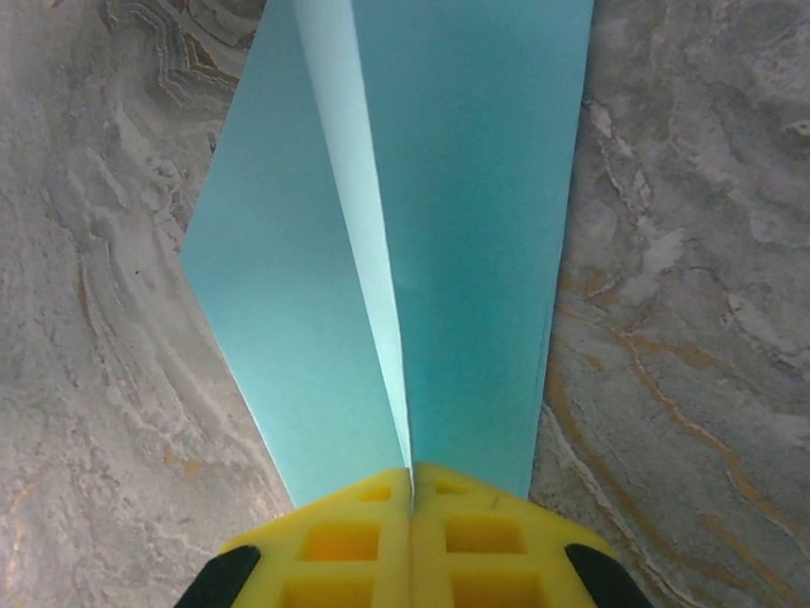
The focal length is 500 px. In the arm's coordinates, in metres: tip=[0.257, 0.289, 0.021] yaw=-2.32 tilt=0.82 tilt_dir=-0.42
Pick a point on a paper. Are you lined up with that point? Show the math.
Paper: pixel (372, 247)
Where the gripper would land if lowered vertically: (420, 490)
Error right in the image ≈ -0.009 m
Error up in the image ≈ 0.053 m
Image right, in the arm's axes = (cos(yaw), sin(yaw)) = (cos(-2.32), sin(-2.32)) = (-0.681, -0.732)
Image up, in the arm's axes = (-sin(yaw), cos(yaw)) = (0.732, -0.681)
Move = error right * image right + error up * image up = -0.009 * (-0.681, -0.732) + 0.053 * (0.732, -0.681) = (0.045, -0.030) m
Goal = tip + move = (0.257, 0.289) + (0.045, -0.030) = (0.302, 0.259) m
Length of the move = sqrt(0.045^2 + (-0.030)^2) = 0.054 m
Lined up (within 0.02 m)? 0.054 >= 0.02, so no
